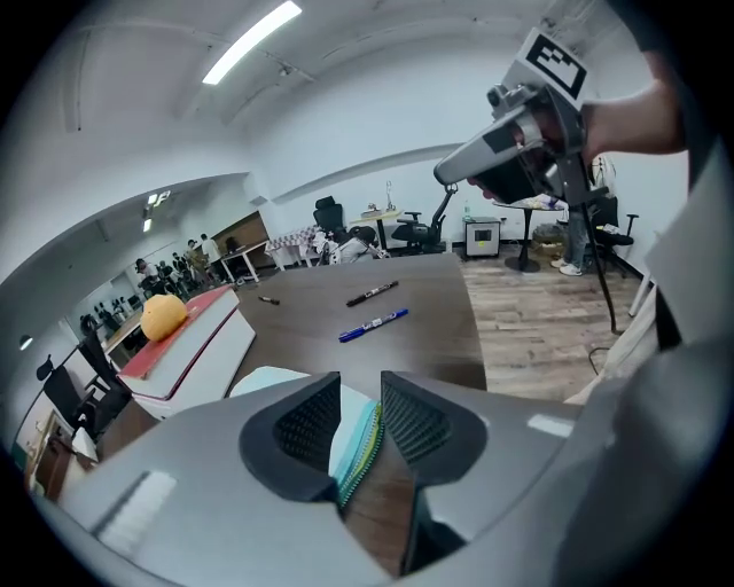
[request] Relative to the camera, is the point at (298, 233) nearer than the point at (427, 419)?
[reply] No.
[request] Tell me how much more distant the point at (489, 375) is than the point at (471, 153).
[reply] 66.9 cm.
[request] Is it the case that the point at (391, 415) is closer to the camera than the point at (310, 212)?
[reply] Yes.
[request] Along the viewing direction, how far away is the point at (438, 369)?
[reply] 21.1 cm.
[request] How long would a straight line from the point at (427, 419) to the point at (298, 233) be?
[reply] 289.6 cm.
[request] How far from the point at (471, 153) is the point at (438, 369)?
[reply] 25.0 cm.
